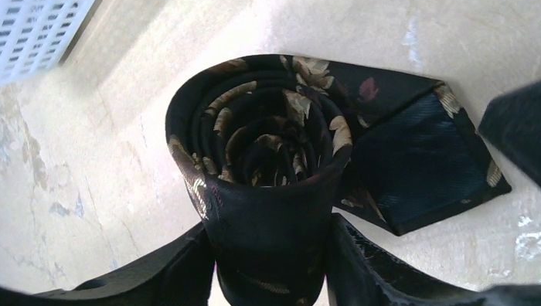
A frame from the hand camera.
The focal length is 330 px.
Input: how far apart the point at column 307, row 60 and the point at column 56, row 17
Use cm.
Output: That's roughly 17.8 centimeters.
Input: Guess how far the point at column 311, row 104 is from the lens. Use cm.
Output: About 15.3 centimeters from the camera.
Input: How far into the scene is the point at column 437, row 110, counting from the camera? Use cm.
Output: 14.4 centimeters or so.
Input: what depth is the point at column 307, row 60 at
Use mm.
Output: About 172 millimeters.
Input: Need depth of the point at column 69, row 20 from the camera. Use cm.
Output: The point at column 69, row 20 sits about 24.7 centimeters away.
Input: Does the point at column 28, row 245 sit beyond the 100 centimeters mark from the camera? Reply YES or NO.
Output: NO
